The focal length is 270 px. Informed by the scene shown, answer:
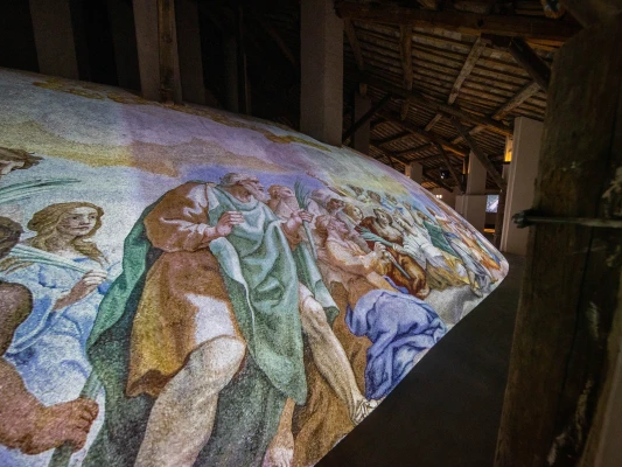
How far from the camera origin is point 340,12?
585 centimetres

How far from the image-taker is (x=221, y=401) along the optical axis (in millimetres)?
1771

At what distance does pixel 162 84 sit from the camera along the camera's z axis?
476cm

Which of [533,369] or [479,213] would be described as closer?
[533,369]

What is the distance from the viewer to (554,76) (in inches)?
45.2

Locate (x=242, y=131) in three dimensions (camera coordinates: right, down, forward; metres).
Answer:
(-1.18, -1.76, 4.64)

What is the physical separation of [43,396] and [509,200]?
9.69 m

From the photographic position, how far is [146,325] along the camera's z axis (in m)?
1.86

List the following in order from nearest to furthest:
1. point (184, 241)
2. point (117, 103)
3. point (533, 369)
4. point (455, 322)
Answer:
point (533, 369) < point (184, 241) < point (455, 322) < point (117, 103)

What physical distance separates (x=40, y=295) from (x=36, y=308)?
89mm

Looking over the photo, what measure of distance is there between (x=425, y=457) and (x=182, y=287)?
2.24 metres

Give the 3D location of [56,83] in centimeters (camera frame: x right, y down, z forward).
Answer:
(-396, -234, 428)

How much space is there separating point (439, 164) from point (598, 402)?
1701cm

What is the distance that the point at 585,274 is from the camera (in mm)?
989

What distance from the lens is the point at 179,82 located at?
5.02m

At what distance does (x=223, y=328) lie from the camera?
2.02 m

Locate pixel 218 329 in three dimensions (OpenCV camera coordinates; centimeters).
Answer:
(-68, 72, 201)

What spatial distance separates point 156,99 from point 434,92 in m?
7.47

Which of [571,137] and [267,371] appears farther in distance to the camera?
[267,371]

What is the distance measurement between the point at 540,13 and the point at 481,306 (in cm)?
462

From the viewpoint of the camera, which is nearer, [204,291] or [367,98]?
[204,291]

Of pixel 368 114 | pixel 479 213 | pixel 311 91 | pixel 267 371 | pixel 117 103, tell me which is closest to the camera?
pixel 267 371

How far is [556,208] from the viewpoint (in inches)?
42.9
